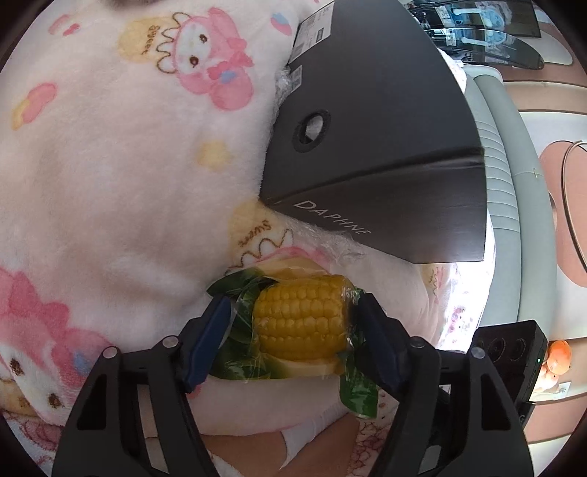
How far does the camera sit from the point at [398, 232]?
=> Approximately 14.9cm.
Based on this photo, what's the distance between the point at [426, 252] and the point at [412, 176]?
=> Approximately 17.1cm.
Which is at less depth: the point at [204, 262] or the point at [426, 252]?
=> The point at [204, 262].
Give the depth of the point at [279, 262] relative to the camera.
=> Approximately 12.5cm.
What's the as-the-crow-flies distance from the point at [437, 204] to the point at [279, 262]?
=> Approximately 8.9cm.
